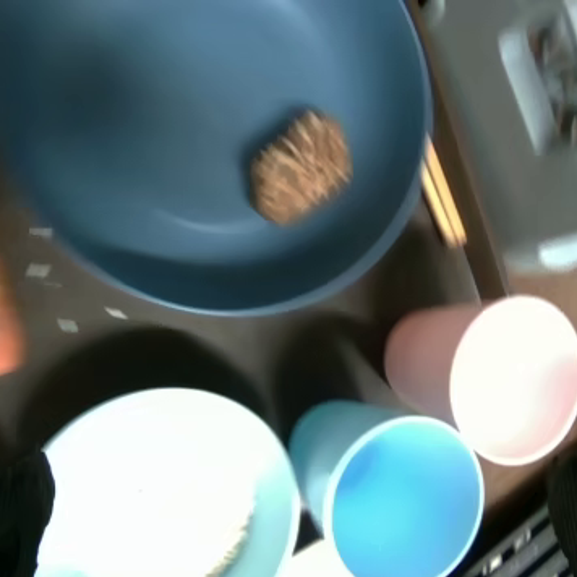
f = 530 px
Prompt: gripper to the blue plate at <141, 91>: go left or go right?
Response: left

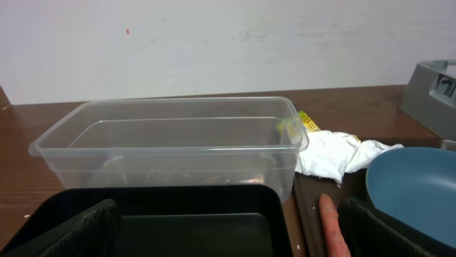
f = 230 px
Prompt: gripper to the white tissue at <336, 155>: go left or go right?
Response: right

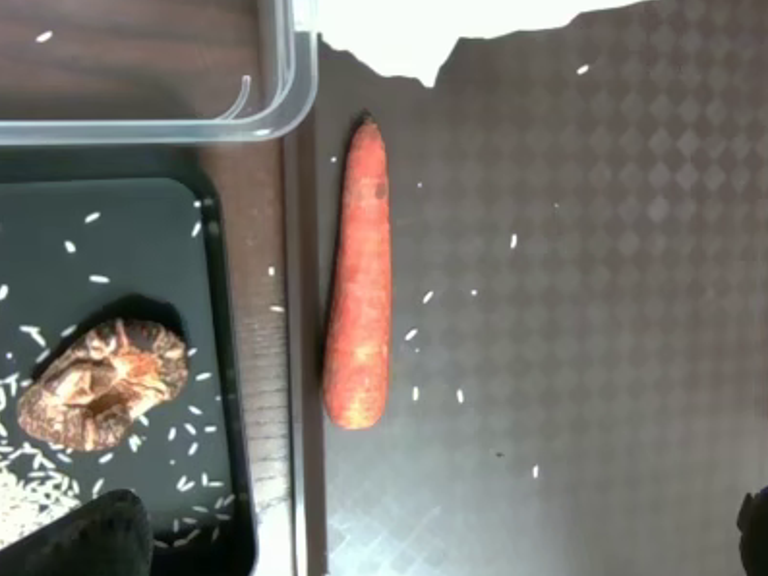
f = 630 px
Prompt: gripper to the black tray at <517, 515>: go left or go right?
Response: right

